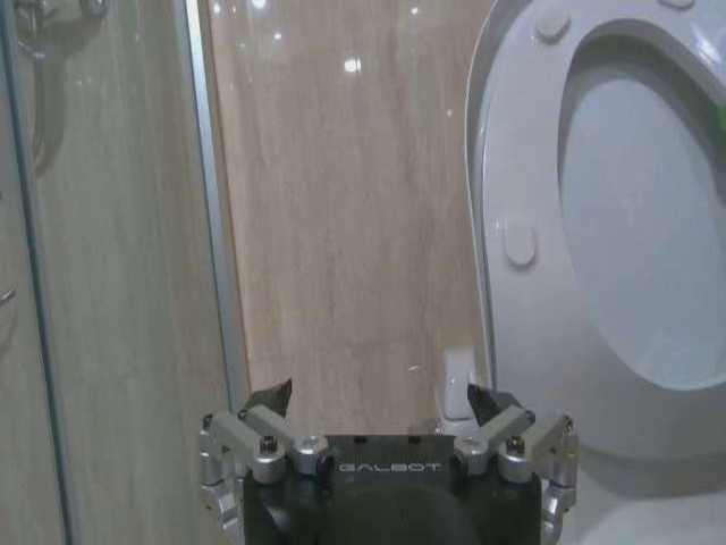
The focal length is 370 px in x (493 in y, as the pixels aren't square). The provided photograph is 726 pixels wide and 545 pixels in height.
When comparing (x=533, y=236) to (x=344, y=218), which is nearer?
(x=533, y=236)

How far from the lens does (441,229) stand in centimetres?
69.8

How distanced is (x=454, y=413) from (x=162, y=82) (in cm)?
67.1

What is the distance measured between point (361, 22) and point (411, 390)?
549mm

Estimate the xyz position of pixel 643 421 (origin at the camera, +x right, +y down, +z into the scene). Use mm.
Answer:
(286, 107, 371)

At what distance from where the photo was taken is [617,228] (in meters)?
0.42

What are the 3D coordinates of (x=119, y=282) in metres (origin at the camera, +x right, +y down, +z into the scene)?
(-0.469, 0.000, 0.697)

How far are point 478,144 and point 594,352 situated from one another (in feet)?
0.68

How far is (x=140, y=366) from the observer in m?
0.69

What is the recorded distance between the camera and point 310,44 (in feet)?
2.38

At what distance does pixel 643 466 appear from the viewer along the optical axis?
394 mm

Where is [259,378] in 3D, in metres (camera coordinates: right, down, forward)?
(-0.209, 0.143, 0.721)

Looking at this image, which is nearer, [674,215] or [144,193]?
[674,215]

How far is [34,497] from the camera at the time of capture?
2.477 feet

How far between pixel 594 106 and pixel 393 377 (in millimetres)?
460

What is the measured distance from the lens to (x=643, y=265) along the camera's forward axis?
414 millimetres

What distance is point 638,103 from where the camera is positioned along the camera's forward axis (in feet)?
1.38

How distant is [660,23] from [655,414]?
12.54 inches

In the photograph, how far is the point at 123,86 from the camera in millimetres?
681

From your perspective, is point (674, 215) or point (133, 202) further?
point (133, 202)

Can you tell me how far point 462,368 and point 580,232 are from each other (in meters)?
0.22
